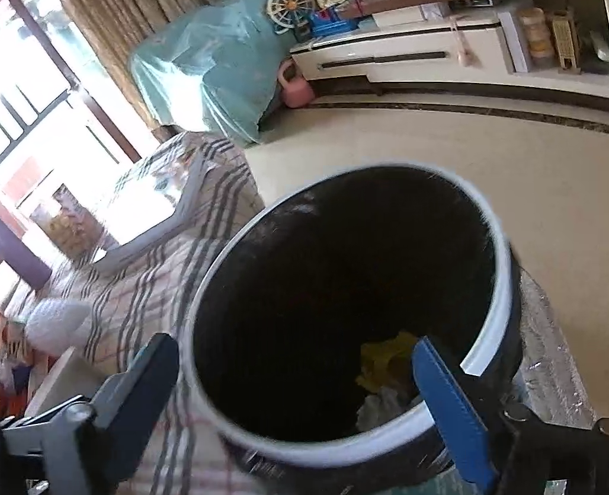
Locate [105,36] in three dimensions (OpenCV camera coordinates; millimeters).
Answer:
(-1370, -1459, 1937)

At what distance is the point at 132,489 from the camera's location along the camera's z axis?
0.596 ft

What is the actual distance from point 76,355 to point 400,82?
1.509m

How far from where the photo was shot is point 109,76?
2.115 metres

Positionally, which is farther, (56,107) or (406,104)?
(56,107)

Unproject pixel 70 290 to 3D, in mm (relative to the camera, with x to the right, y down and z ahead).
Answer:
(-356, 68, 473)

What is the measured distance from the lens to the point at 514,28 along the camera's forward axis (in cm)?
84.0

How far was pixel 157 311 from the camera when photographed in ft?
0.970

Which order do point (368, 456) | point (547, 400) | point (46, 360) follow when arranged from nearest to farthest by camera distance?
point (368, 456)
point (46, 360)
point (547, 400)

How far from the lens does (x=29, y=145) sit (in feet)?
9.731

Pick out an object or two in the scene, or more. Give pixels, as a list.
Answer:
- yellow scrap [382, 358]

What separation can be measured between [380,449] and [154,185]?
1.525ft

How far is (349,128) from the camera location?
58.08 inches

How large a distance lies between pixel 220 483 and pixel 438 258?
0.665 ft

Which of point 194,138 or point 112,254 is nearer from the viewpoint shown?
point 112,254

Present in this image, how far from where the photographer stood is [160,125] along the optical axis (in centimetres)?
236.4

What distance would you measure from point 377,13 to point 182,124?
139.6 centimetres

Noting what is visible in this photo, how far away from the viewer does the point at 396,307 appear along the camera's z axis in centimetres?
28.5
